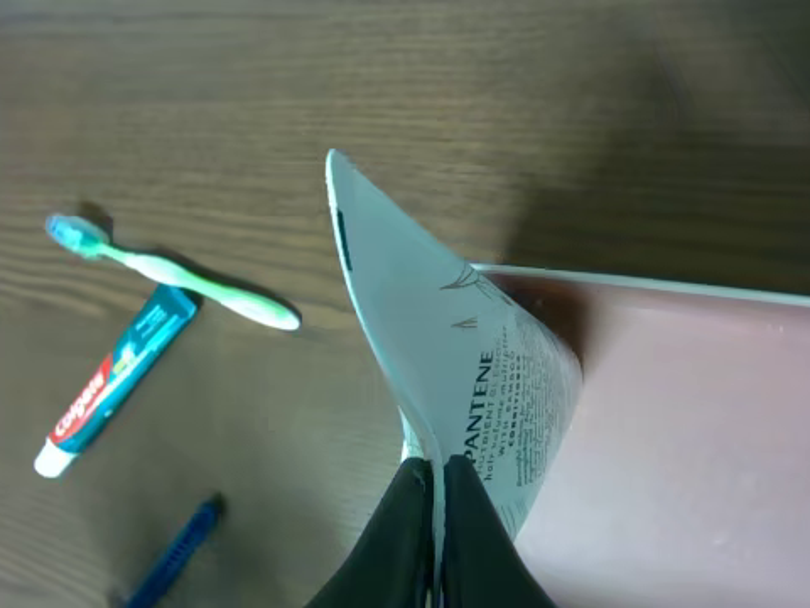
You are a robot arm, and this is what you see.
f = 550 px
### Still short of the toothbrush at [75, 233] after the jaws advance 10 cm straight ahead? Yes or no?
Yes

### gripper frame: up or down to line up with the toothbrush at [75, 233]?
Down

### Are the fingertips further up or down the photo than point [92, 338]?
Down

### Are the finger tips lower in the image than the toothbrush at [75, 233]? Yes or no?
Yes

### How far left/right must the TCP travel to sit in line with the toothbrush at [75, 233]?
Left by 22.6 cm

